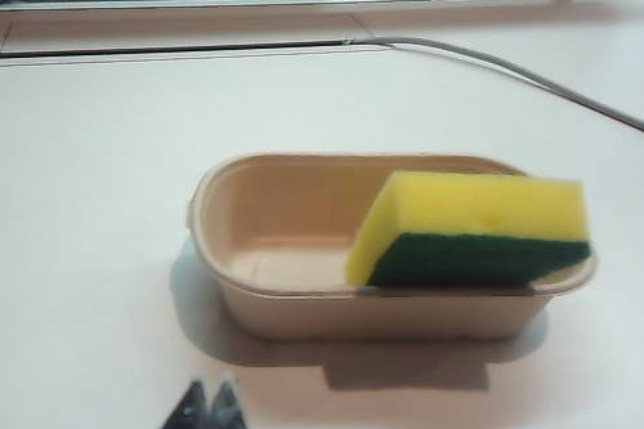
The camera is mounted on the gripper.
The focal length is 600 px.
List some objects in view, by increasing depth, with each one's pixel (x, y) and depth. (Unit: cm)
- yellow green sponge: [420, 228]; 20.6 cm
- beige plastic container: [275, 233]; 33.2 cm

